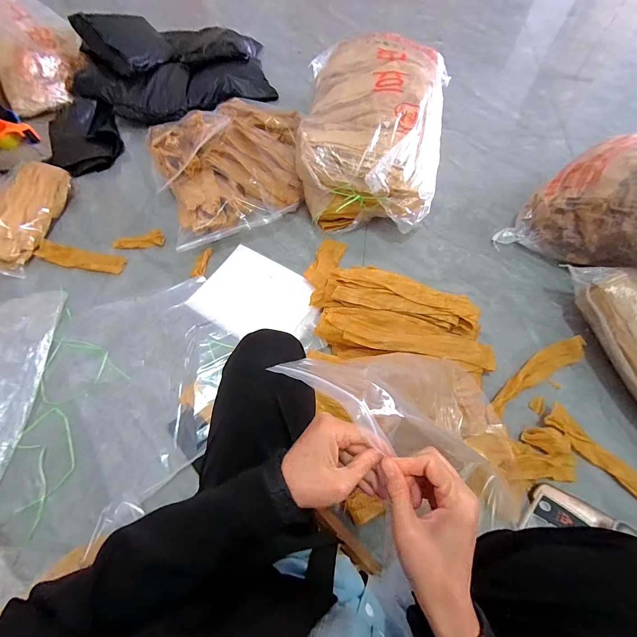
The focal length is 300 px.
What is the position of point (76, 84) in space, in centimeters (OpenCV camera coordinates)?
(-96.2, -93.1, 120.8)

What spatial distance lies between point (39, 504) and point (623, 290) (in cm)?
143.2

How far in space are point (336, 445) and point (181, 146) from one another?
1100 mm

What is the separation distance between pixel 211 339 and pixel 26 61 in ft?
4.092

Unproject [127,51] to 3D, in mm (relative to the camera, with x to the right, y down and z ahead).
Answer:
(-735, -1028, 1169)

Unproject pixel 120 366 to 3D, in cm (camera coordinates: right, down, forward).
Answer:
(-52.9, 12.8, 81.1)

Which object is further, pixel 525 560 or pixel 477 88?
pixel 477 88

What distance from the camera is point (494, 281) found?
0.934 meters

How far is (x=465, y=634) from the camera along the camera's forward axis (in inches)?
8.75

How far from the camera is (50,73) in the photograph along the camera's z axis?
1.132 m

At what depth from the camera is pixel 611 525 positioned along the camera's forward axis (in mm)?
568

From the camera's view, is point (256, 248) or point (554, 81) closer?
point (256, 248)

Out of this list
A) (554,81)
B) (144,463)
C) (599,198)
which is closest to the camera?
(144,463)

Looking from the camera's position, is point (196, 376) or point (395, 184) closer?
point (196, 376)

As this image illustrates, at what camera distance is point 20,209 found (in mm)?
939

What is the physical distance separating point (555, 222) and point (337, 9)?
1825 mm

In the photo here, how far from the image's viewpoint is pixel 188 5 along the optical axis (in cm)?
157.1

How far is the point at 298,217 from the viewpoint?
1053 mm

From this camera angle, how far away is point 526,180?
1.120 metres

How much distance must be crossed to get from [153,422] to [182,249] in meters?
0.494

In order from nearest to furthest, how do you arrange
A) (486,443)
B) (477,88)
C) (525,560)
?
(525,560) < (486,443) < (477,88)

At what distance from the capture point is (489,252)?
0.970 m

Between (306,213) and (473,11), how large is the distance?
1.648 m
